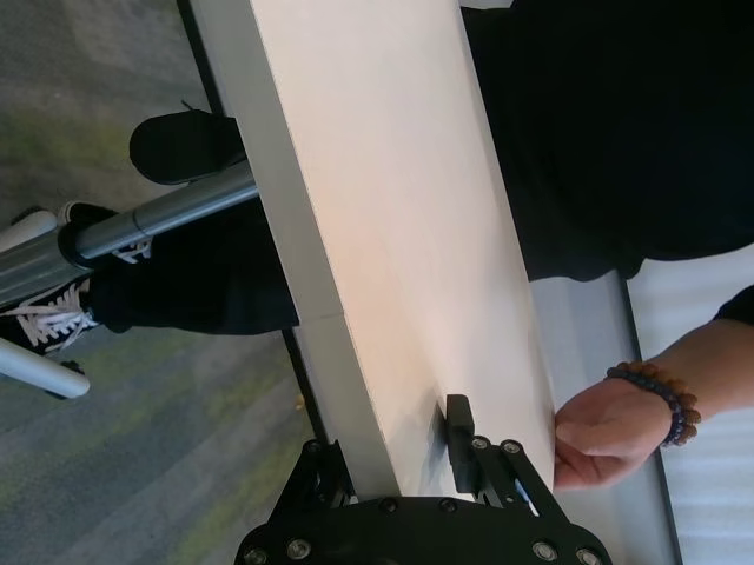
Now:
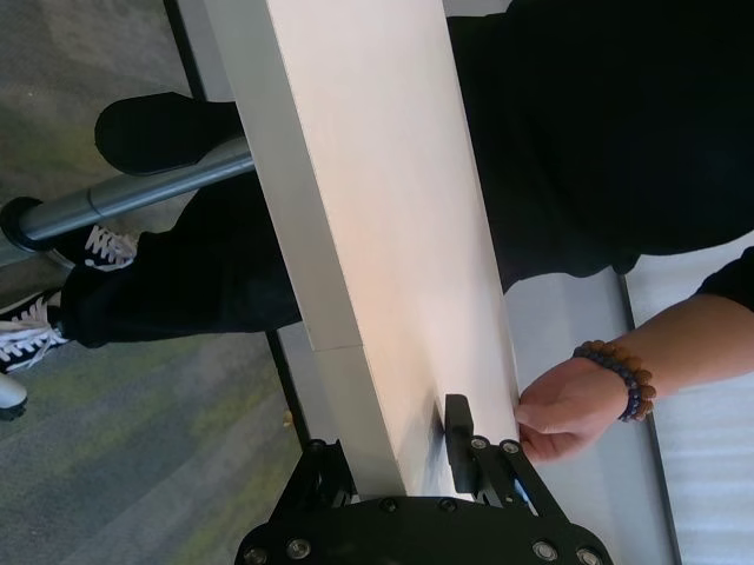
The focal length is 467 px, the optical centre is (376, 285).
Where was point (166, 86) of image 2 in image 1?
[181, 85]
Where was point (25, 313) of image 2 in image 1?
[60, 298]
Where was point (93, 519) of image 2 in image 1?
[124, 489]
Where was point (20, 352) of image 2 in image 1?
[56, 334]
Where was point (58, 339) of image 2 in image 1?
[89, 322]
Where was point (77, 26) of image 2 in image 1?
[97, 28]
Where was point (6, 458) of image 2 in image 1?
[47, 431]
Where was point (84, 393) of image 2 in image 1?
[112, 374]
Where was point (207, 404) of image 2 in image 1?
[225, 386]
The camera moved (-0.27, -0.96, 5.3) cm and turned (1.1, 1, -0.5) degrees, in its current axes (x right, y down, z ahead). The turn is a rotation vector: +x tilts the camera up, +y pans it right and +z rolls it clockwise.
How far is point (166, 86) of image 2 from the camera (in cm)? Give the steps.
Match in image 1: (181, 85)
Lens distortion: small
With the camera's turn undone = (181, 85) rotated by (-1.1, -1, 0.5) degrees = (175, 92)
Shift in x = 175 - 166 = 9 px, too small to triangulate
Estimated depth: about 121.9 cm
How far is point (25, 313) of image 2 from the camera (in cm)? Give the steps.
Match in image 1: (60, 298)
Lens distortion: small
With the camera's turn undone = (60, 298) rotated by (-1.1, -1, 0.5) degrees = (48, 304)
Shift in x = 48 - 25 = 23 px
Pixels from centre = 48 - 376 = -328 px
Depth = (focal length * move right - pixels from centre * move ahead) / shift = (467 * (-0.27) - (-328) * 5.3) / 23 = (-126.09 - (-1738.4)) / 23 = 1612.31 / 23 = 70.1 cm
